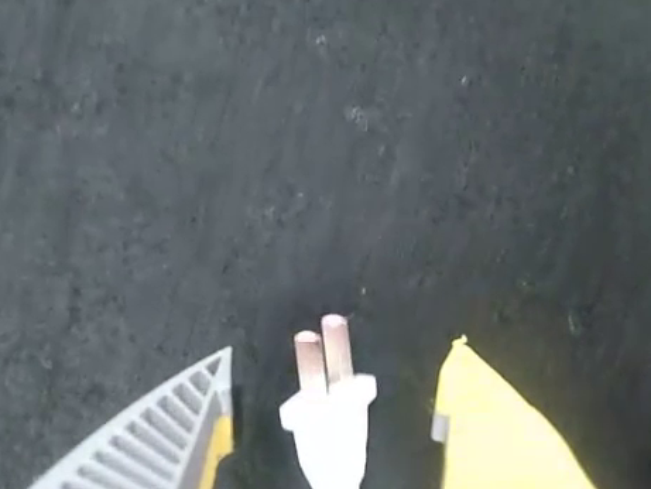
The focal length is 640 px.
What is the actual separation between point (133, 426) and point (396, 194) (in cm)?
8.1

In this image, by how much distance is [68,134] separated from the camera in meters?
0.141

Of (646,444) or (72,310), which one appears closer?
(72,310)

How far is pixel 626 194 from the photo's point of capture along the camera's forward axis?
161 mm

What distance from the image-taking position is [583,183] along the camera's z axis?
0.160 metres

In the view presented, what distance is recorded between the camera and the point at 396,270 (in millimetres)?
152

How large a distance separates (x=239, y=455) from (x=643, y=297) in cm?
10.3

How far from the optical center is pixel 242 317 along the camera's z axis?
0.481ft

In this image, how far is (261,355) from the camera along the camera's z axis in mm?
147

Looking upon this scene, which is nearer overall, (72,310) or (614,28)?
(72,310)

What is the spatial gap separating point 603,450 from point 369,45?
4.37 inches

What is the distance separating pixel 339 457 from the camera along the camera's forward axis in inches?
5.60

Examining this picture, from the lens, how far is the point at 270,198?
0.486 feet

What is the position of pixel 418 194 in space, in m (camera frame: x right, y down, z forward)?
(0.022, -0.012, 0.154)

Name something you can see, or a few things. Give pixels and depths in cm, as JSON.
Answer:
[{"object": "white two-prong plug", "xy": [329, 433], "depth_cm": 14.1}]

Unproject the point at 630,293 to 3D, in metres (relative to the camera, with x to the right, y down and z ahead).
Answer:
(0.073, 0.012, 0.161)

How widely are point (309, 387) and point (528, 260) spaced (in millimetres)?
60
